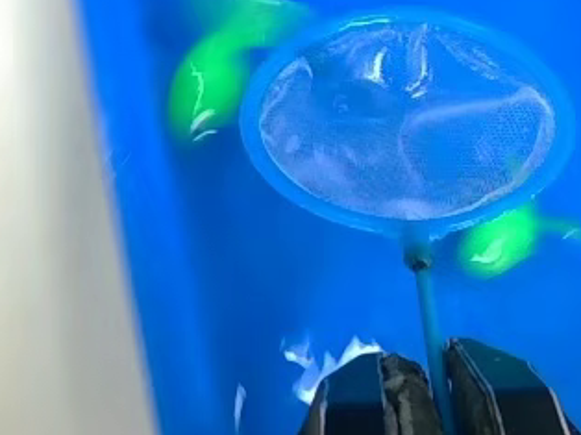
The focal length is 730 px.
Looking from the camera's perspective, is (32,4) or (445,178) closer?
(445,178)

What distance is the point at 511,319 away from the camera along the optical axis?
19.5cm

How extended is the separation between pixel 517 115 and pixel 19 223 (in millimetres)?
135

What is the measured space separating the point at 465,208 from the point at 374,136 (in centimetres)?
2.8

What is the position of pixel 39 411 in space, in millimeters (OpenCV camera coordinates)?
(-65, 51, 192)

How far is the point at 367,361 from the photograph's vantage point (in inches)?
3.34

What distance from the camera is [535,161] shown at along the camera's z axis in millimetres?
158

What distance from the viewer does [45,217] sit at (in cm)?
20.9

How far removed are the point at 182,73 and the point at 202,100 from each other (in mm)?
10

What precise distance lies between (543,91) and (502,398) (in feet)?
0.389

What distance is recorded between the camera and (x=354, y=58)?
0.181m

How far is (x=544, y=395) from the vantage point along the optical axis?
0.071 m

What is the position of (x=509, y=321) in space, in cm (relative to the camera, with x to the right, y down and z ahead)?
(6.1, 2.9, 19.4)

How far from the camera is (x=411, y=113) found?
0.561ft

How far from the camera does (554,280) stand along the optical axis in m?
0.202

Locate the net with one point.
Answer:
(406,123)
